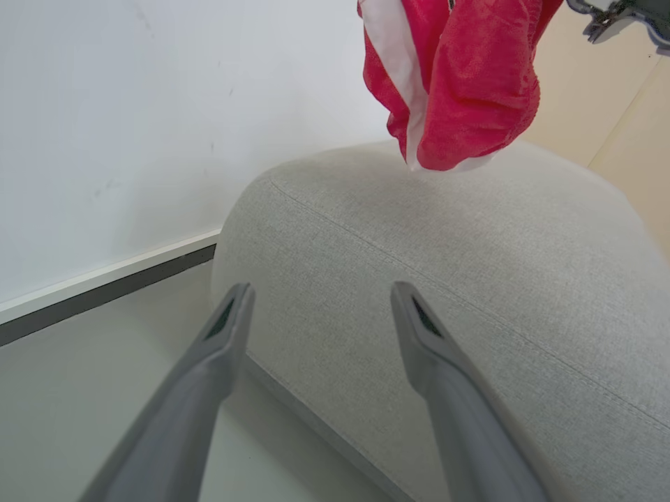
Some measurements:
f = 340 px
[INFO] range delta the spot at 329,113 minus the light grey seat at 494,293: 526 mm
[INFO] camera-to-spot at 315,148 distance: 858 mm
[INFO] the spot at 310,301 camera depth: 346 mm
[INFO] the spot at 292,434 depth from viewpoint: 464 mm
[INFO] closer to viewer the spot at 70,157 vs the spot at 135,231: The spot at 70,157
